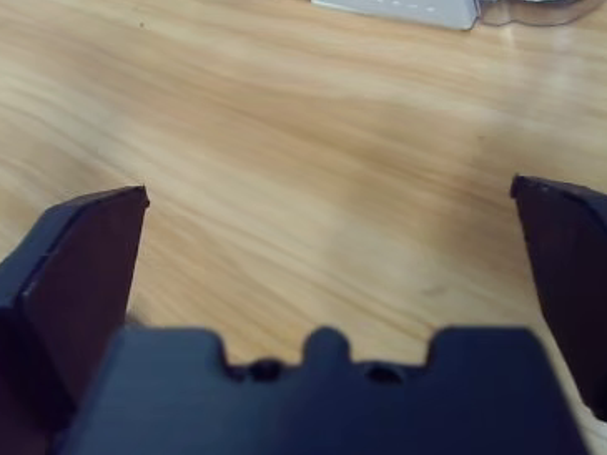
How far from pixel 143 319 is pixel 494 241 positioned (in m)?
0.253

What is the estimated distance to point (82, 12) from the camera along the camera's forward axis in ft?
1.626

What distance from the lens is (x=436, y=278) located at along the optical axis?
27.5 centimetres

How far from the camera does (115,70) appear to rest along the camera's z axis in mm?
450

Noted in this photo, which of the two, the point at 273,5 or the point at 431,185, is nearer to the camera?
the point at 431,185

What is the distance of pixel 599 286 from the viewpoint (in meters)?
0.084

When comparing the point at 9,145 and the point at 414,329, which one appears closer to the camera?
the point at 414,329

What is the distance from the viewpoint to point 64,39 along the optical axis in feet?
1.641

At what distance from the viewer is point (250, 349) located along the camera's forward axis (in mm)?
324

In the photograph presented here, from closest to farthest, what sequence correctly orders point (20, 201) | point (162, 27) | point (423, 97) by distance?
point (423, 97) → point (162, 27) → point (20, 201)

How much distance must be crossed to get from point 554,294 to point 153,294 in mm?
318

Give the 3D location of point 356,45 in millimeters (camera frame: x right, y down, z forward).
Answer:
(36, -125, 333)

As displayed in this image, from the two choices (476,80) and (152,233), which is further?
(152,233)

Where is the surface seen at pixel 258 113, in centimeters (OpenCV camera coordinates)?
(-3.3, -8.4, 36.1)

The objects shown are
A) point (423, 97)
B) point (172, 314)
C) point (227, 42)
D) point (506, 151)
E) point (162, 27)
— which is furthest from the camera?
point (162, 27)

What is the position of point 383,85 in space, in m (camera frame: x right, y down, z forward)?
(0.052, -0.093, 0.317)

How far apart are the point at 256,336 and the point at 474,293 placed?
14.0cm

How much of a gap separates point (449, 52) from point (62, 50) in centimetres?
39.0

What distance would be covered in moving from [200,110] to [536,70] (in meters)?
0.243

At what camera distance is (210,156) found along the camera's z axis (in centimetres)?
37.4

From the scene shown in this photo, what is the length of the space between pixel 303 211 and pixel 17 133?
13.56 inches

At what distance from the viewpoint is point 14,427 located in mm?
78

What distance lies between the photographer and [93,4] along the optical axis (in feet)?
1.605
